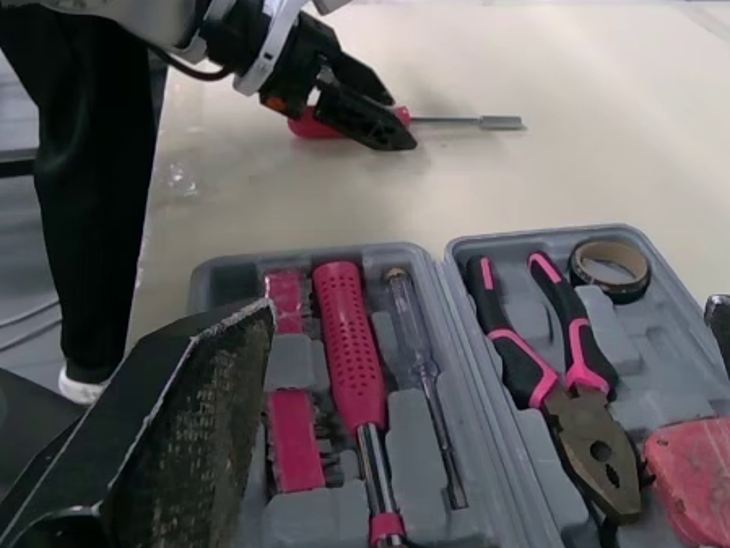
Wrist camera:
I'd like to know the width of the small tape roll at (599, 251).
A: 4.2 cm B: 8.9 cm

A

